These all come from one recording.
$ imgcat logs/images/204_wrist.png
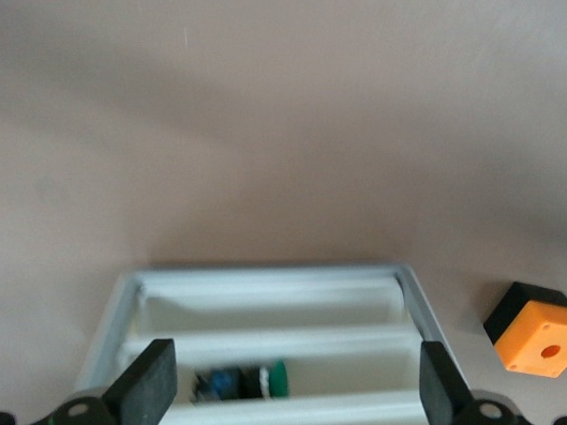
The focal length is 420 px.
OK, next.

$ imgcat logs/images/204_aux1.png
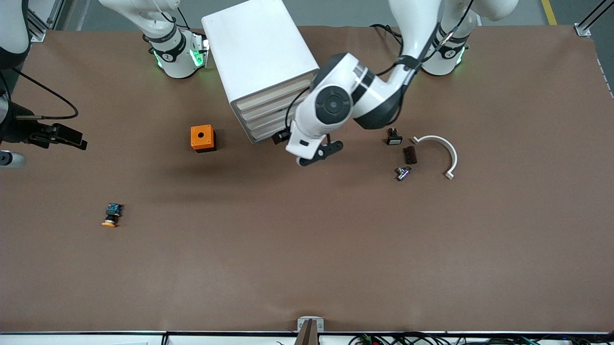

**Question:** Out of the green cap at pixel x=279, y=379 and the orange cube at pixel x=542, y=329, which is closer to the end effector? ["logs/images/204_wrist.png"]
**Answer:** the green cap

